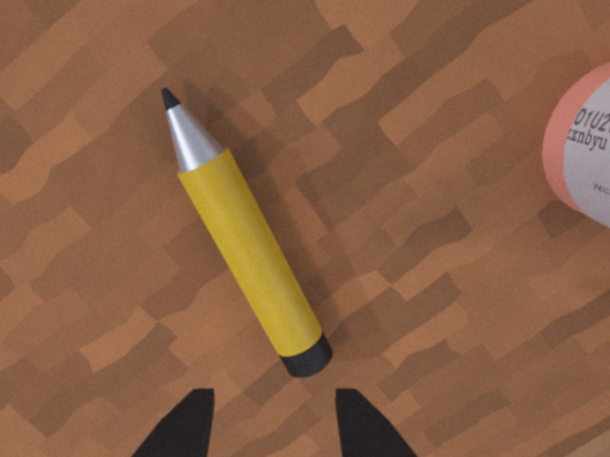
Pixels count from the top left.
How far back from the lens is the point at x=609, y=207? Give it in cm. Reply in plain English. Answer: Looks like 17.0 cm.
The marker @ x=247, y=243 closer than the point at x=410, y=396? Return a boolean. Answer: True
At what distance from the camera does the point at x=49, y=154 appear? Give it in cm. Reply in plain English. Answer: Looks like 19.1 cm.
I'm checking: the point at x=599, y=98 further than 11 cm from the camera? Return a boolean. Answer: True
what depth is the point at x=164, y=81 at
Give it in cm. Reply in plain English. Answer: Roughly 18.7 cm from the viewpoint.
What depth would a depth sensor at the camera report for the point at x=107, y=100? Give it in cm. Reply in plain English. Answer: About 18.7 cm from the camera.
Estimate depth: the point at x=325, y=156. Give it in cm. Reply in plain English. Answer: I'd estimate 19.9 cm.
